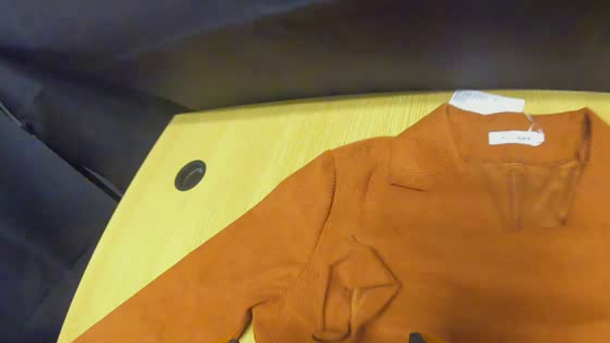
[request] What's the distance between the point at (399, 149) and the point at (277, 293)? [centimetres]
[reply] 20.9 centimetres
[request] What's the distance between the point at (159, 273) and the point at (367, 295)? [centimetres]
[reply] 27.5 centimetres
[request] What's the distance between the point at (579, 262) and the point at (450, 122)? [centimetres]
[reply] 21.2 centimetres
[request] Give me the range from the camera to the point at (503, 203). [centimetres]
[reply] 27.7 centimetres
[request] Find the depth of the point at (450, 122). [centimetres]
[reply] 35.2 centimetres
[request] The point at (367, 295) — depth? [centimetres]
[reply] 25.5 centimetres
